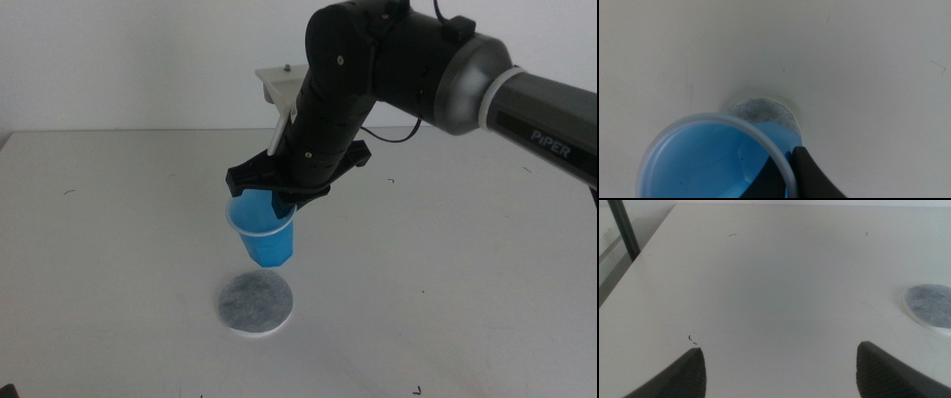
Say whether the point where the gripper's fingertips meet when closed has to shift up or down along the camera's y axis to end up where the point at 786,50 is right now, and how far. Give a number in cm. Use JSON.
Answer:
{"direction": "up", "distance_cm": 7.7}

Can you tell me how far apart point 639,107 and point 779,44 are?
0.561ft

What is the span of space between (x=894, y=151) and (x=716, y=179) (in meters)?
0.158

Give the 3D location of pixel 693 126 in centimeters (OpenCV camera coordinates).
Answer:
(-7.8, 2.7, 24.0)

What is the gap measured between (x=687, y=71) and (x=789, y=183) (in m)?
0.202

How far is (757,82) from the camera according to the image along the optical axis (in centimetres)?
24.4

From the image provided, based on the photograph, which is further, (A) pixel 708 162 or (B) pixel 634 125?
(B) pixel 634 125

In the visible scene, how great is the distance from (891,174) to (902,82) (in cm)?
8.4

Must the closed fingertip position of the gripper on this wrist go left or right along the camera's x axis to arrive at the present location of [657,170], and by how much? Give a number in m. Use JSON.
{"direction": "left", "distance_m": 0.074}

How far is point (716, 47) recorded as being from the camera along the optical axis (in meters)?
0.252

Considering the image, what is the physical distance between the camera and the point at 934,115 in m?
0.217

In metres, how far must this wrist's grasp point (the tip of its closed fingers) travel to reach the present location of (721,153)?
0.073

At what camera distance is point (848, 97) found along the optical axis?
227 mm

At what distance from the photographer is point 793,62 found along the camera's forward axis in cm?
23.6

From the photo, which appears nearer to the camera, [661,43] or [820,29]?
[820,29]

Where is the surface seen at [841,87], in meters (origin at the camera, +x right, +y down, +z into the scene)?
(0.060, -0.010, 0.227)

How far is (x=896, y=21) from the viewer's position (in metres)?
0.215

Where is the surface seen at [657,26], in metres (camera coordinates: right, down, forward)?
(-0.124, -0.076, 0.266)

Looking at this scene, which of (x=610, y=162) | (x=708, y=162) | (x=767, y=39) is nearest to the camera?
(x=708, y=162)

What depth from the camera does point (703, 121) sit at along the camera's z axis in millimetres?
252

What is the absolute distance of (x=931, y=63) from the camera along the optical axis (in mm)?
215

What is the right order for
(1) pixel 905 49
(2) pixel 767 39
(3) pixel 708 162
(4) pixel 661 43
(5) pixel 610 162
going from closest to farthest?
1. (3) pixel 708 162
2. (1) pixel 905 49
3. (2) pixel 767 39
4. (4) pixel 661 43
5. (5) pixel 610 162

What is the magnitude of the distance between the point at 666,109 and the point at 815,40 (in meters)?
0.172

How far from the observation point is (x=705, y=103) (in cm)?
25.8

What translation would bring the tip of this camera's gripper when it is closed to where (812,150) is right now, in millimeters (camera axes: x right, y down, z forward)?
(29, 18, 118)

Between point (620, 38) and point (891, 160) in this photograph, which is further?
point (620, 38)

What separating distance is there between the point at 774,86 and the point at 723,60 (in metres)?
0.059
